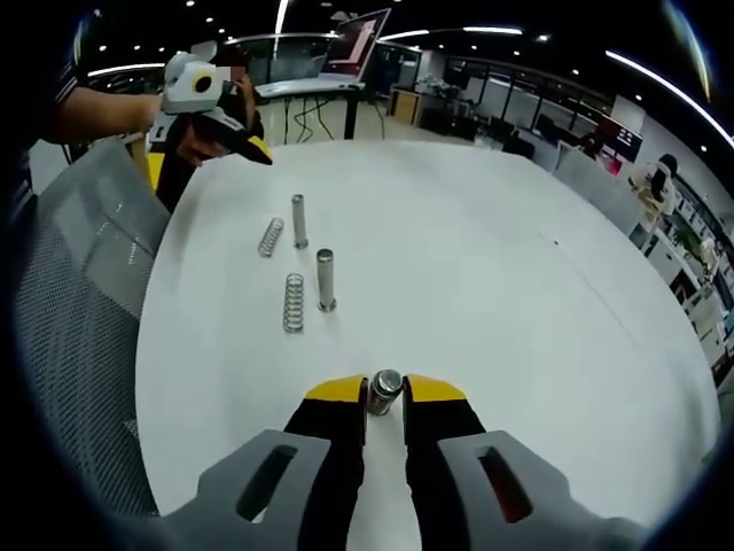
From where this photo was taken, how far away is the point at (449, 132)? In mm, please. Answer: The z-distance from the camera to the point at (449, 132) is 4275 millimetres.
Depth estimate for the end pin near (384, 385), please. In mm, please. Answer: Along the camera's viewing axis, the end pin near (384, 385) is 116 millimetres out.
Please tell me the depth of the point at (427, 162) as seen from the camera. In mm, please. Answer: The depth of the point at (427, 162) is 512 millimetres.
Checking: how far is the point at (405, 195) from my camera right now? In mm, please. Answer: From the lens, the point at (405, 195) is about 367 millimetres away.
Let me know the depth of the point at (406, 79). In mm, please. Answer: The distance between the lens and the point at (406, 79) is 4118 millimetres.
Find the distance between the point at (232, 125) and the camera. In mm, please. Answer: The distance between the lens and the point at (232, 125) is 224 millimetres.
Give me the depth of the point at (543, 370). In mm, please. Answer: The range from the camera to the point at (543, 370) is 175 millimetres.
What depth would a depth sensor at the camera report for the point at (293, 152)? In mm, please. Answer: Seen from the camera, the point at (293, 152) lies at a depth of 474 millimetres.
